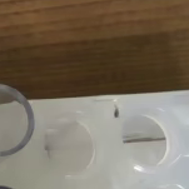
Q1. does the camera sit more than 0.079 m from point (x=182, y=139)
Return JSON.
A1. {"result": true}

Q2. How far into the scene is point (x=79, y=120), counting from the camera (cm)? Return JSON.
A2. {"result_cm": 14.2}

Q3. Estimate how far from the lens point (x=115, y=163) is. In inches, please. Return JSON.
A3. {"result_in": 5.6}

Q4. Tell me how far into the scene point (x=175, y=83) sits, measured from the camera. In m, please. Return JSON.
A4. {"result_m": 0.265}

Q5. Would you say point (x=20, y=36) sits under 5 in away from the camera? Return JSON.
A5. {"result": false}

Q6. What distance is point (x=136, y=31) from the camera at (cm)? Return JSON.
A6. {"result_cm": 26.8}

